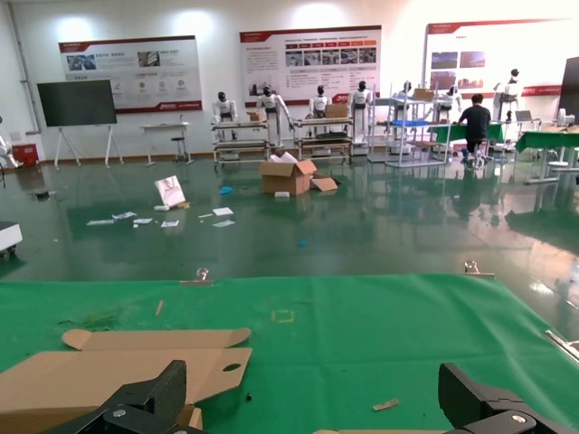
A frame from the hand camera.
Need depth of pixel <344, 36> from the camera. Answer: about 652 cm
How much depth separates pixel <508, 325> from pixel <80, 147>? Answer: about 628 cm
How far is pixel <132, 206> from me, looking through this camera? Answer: about 410 cm
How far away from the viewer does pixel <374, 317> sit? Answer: about 62 cm
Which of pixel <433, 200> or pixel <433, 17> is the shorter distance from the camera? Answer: pixel <433, 200>
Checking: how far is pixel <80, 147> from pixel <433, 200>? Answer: about 648 cm
